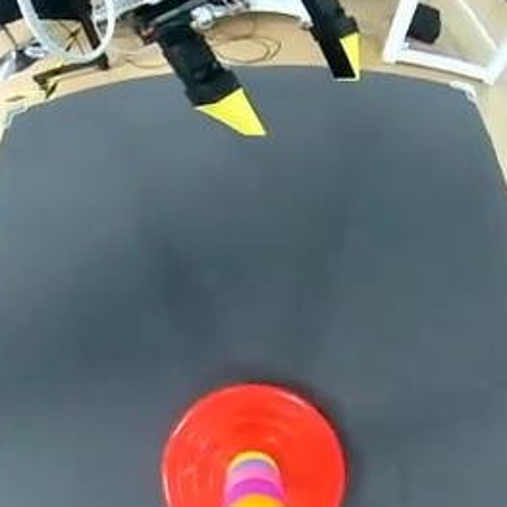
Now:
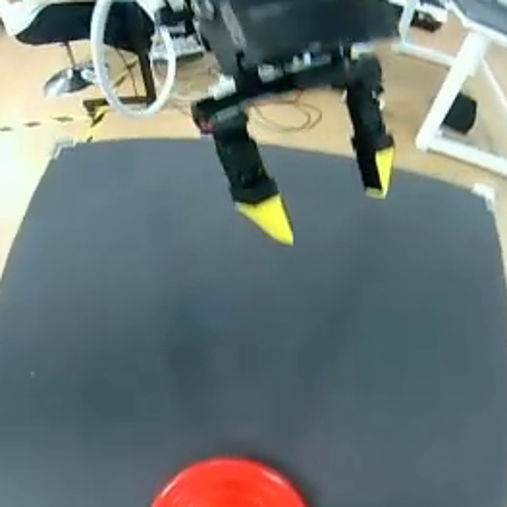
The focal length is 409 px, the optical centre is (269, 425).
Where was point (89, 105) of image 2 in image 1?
[40, 78]
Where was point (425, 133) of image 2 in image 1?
[391, 47]
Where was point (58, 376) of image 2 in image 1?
[50, 338]
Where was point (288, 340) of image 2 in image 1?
[282, 255]
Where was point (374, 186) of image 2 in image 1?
[346, 75]
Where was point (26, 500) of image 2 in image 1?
[38, 471]
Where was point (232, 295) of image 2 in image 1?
[215, 220]
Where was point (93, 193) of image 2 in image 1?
[54, 151]
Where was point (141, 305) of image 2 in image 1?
[122, 247]
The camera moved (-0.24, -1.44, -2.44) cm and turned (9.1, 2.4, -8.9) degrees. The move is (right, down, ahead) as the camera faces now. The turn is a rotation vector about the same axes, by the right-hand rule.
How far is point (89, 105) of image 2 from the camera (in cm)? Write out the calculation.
Match in image 1: (40, 78)
Lens distortion: too large to triangulate
Estimated depth ≈ 142.1 cm
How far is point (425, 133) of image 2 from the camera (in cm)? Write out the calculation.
Match in image 1: (391, 47)
Lens distortion: too large to triangulate
Estimated depth ≈ 135.3 cm
